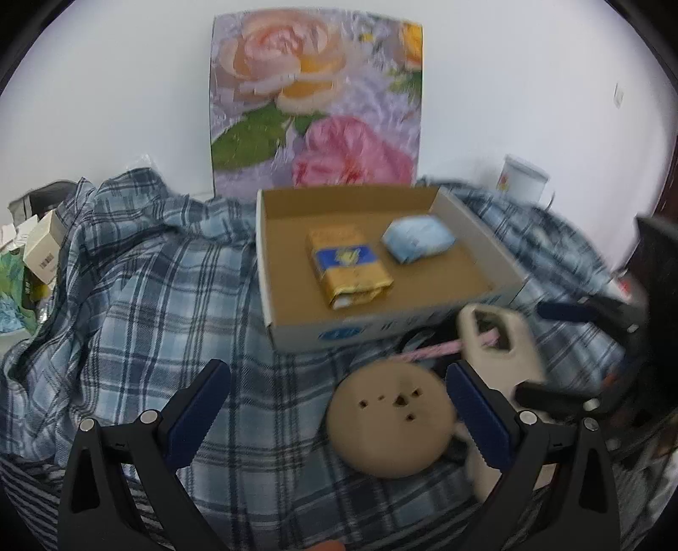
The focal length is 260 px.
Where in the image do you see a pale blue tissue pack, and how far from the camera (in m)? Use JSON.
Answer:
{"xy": [418, 237], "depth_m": 0.252}

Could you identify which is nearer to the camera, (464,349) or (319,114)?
(464,349)

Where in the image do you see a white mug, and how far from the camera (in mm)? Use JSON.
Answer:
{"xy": [523, 180], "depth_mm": 363}

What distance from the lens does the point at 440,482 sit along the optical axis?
122 mm

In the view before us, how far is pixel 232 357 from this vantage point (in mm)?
179

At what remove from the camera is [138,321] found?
0.565ft

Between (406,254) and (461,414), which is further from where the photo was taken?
(406,254)

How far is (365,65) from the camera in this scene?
25.8 centimetres

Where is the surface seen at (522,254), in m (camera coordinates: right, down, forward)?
(0.250, -0.043, 0.289)

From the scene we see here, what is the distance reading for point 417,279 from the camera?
24.9cm

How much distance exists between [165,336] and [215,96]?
29.3 cm

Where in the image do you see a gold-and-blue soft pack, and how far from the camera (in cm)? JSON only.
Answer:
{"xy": [350, 265], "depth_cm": 22.6}

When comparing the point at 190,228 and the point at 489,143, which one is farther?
the point at 489,143

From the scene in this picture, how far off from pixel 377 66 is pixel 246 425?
419mm

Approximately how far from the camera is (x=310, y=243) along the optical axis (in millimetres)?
246

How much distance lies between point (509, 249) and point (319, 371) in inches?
11.74

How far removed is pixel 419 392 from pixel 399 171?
1.027ft

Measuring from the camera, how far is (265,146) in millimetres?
296

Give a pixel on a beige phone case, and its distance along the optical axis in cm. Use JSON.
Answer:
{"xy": [500, 339], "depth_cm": 16.2}

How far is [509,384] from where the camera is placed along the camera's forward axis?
0.138 m

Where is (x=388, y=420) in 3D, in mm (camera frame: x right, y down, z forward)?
(30, 80, 139)

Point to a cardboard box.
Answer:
[271,271]
